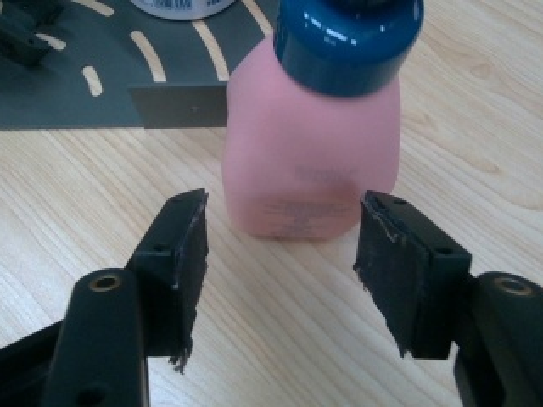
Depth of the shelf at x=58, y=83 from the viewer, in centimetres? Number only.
22.1
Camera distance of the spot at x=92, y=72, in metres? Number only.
0.227
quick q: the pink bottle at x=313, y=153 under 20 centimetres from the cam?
Yes
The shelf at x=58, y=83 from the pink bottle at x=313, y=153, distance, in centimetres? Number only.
18.8
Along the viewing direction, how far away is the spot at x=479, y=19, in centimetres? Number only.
27.2
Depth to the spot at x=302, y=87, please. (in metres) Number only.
0.107
